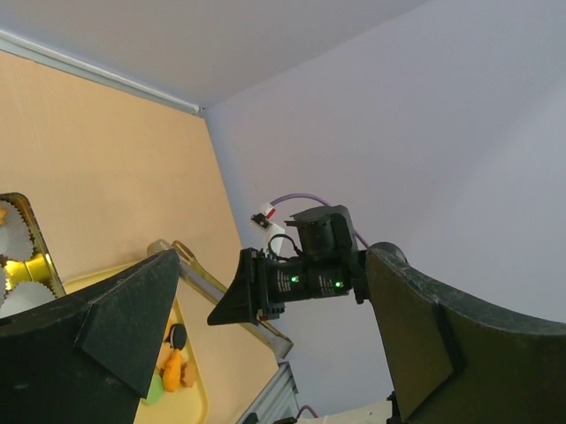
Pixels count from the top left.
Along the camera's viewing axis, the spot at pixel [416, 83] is 78.2 centimetres out.
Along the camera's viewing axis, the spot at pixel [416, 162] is 79.5 centimetres out.
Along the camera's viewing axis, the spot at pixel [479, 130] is 74.5 centimetres out.
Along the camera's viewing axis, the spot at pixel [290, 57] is 83.0 centimetres out.
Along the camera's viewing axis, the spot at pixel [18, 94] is 48.1 centimetres out.
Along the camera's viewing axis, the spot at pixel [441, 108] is 76.8 centimetres out.
